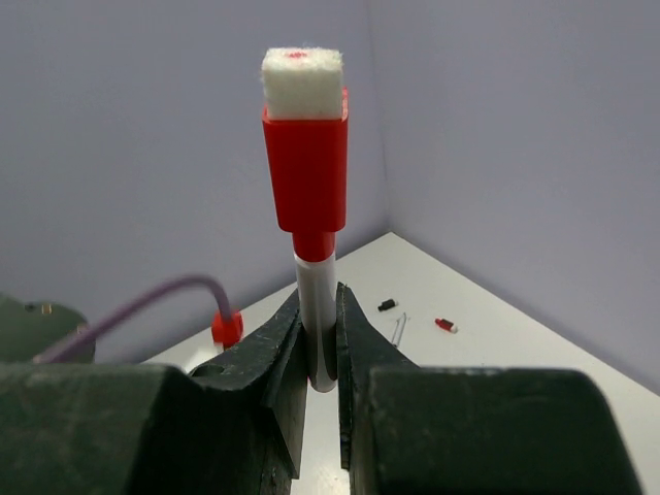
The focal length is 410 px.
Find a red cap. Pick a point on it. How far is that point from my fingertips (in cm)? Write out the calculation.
Where the fingertips would meet: pixel (323, 295), depth ≈ 14.9 cm
Red cap: pixel (305, 150), depth ≈ 6.5 cm
Forward = object depth - fingertip depth = 6.5 - 14.9 = -8.4 cm
Right of the fingertips ≈ 0.0 cm
Down from the fingertips ≈ -3.4 cm
Straight-line distance = √(forward² + right² + down²) = √((-8.4)² + 0.0² + (-3.4)²) = 9.1 cm
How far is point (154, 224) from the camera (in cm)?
71.2
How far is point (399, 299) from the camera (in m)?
0.815
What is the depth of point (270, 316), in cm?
83.4
